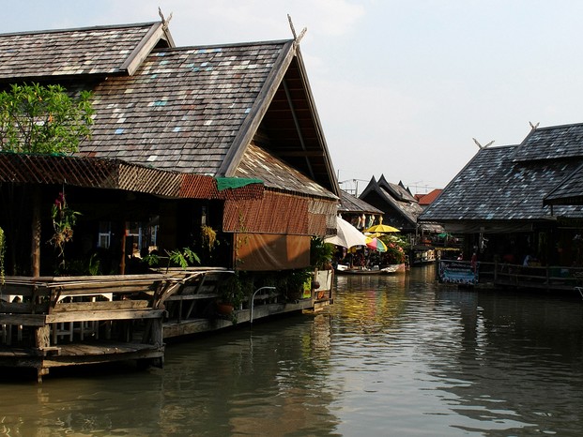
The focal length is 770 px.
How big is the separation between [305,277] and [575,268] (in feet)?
41.1

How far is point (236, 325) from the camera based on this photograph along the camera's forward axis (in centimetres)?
1731

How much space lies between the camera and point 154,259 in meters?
15.0

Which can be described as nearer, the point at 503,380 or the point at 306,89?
the point at 503,380

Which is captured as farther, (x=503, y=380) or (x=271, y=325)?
(x=271, y=325)

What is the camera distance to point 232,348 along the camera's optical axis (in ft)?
47.7

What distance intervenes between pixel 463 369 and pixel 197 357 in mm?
4527

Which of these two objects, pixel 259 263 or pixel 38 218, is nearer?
pixel 38 218

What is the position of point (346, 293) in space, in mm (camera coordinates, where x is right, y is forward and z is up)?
(2077, 28854, -2800)

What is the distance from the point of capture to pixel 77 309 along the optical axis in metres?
10.8

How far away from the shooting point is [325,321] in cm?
1959

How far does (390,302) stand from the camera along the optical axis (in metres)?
25.1

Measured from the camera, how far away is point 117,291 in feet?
36.8

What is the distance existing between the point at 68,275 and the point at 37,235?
1.79 metres

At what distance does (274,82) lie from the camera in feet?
58.2

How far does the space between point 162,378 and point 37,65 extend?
11892mm

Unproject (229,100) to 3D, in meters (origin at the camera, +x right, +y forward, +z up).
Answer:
(-1.41, 17.42, 2.67)

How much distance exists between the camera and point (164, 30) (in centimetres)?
2130

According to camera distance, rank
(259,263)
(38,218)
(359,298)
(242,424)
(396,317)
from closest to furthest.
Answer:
(242,424), (38,218), (259,263), (396,317), (359,298)

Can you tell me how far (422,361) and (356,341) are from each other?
8.09 ft

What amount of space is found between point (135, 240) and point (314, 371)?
30.3ft

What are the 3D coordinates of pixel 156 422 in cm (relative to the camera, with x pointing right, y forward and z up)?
(-157, 892, -238)

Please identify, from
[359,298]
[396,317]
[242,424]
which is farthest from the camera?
[359,298]
